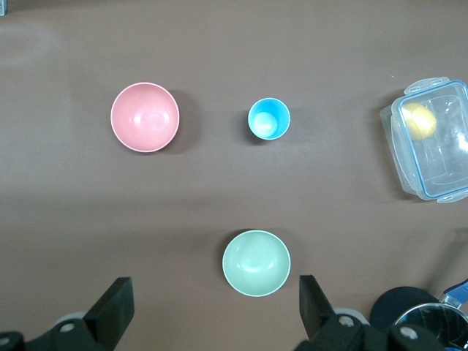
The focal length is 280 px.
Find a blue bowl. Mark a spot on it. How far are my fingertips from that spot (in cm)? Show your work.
Where the fingertips would meet: at (217, 279), depth ≈ 16.4 cm
Blue bowl: at (268, 115), depth ≈ 58.5 cm
Ahead = object depth − fingertip depth = 58.5 − 16.4 = 42.1 cm
Right of the fingertips ≈ 7.9 cm
Down from the fingertips ≈ -18.7 cm
Distance = √(ahead² + right² + down²) = √(42.1² + 7.9² + (-18.7)²) = 46.7 cm
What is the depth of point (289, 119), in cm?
52.4
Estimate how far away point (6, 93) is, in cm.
60.0
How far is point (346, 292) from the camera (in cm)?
61.1
